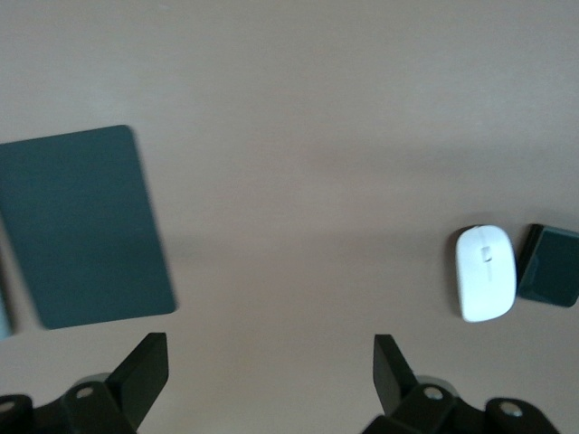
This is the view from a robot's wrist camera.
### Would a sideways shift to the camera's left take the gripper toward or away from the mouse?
away from

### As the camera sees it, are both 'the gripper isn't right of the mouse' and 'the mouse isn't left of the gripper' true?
yes

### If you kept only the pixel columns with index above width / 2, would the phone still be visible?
yes

